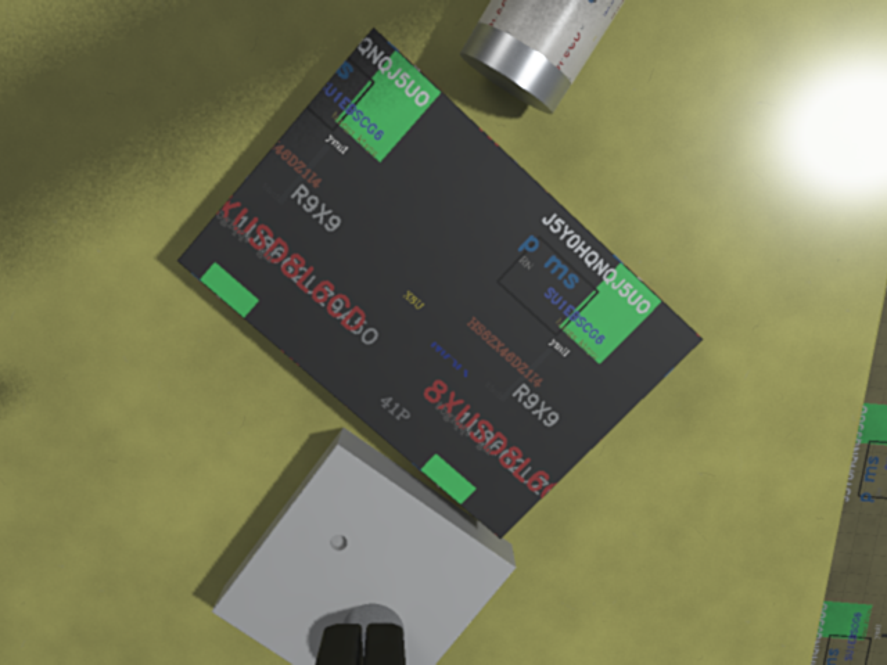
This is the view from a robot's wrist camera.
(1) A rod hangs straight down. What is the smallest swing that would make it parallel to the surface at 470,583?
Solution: 90°.
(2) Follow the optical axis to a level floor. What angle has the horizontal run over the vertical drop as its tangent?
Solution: 12°.
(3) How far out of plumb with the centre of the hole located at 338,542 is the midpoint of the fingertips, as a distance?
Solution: 5in.
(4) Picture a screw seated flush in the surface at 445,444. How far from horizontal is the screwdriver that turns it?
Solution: 90°.
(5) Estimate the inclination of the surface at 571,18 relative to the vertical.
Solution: 70°.
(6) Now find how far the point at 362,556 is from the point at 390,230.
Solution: 7in.
